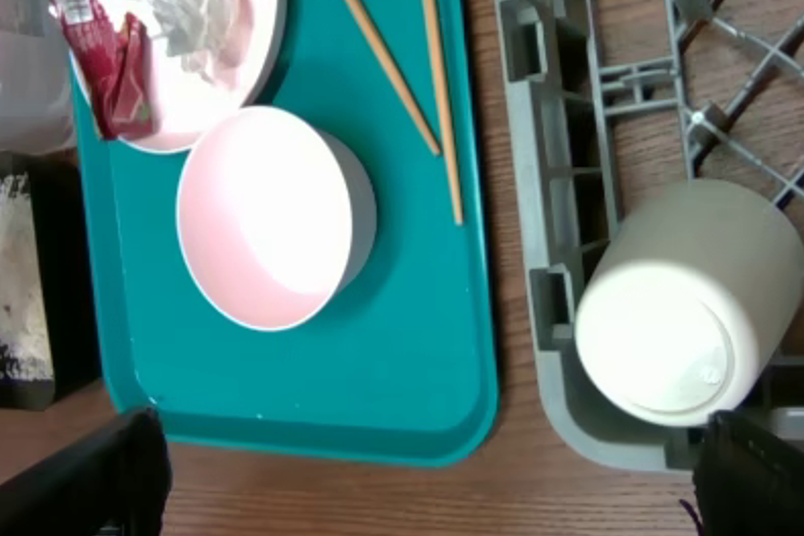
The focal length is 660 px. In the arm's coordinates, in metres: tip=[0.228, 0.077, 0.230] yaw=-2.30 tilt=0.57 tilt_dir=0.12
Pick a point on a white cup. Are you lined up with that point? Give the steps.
White cup: at (695, 290)
Where the gripper would land: (603, 291)
Error right in the image ~ 0.026 m
Error up in the image ~ 0.003 m
Image right, in the arm's axes = (cos(yaw), sin(yaw)) = (cos(-2.30), sin(-2.30)) = (-0.666, -0.746)
Image up, in the arm's axes = (-sin(yaw), cos(yaw)) = (0.746, -0.666)
Move = error right * image right + error up * image up = 0.026 * (-0.666, -0.746) + 0.003 * (0.746, -0.666) = (-0.015, -0.021) m
New position = tip + move = (0.228, 0.077) + (-0.015, -0.021) = (0.213, 0.056) m
Distance to move = sqrt((-0.015)**2 + (-0.021)**2) = 0.026 m
Lined up (within 0.02 m)? 0.026 >= 0.02, so no
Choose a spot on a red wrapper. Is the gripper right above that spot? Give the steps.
Red wrapper: at (106, 49)
Where the gripper would land: (603, 291)
Error right in the image ~ -0.342 m
Error up in the image ~ 0.111 m
Image right, in the arm's axes = (cos(yaw), sin(yaw)) = (cos(-2.30), sin(-2.30)) = (-0.666, -0.746)
Image up, in the arm's axes = (-sin(yaw), cos(yaw)) = (0.746, -0.666)
Move = error right * image right + error up * image up = -0.342 * (-0.666, -0.746) + 0.111 * (0.746, -0.666) = (0.311, 0.181) m
New position = tip + move = (0.228, 0.077) + (0.311, 0.181) = (0.539, 0.258) m
Distance to move = sqrt(0.311**2 + 0.181**2) = 0.360 m
Lined up (within 0.02 m)? 0.360 >= 0.02, so no
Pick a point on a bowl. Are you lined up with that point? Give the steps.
Bowl: at (275, 186)
Where the gripper would land: (603, 291)
Error right in the image ~ -0.212 m
Error up in the image ~ 0.025 m
Image right, in the arm's axes = (cos(yaw), sin(yaw)) = (cos(-2.30), sin(-2.30)) = (-0.666, -0.746)
Image up, in the arm's axes = (-sin(yaw), cos(yaw)) = (0.746, -0.666)
Move = error right * image right + error up * image up = -0.212 * (-0.666, -0.746) + 0.025 * (0.746, -0.666) = (0.160, 0.142) m
New position = tip + move = (0.228, 0.077) + (0.160, 0.142) = (0.388, 0.219) m
Distance to move = sqrt(0.160**2 + 0.142**2) = 0.214 m
Lined up (within 0.02 m)? 0.214 >= 0.02, so no
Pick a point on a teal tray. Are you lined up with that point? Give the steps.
Teal tray: at (369, 386)
Where the gripper would land: (603, 291)
Error right in the image ~ -0.155 m
Error up in the image ~ -0.090 m
Image right, in the arm's axes = (cos(yaw), sin(yaw)) = (cos(-2.30), sin(-2.30)) = (-0.666, -0.746)
Image up, in the arm's axes = (-sin(yaw), cos(yaw)) = (0.746, -0.666)
Move = error right * image right + error up * image up = -0.155 * (-0.666, -0.746) + (-0.090) * (0.746, -0.666) = (0.036, 0.176) m
New position = tip + move = (0.228, 0.077) + (0.036, 0.176) = (0.264, 0.253) m
Distance to move = sqrt(0.036**2 + 0.176**2) = 0.180 m
Lined up (within 0.02 m)? 0.180 >= 0.02, so no
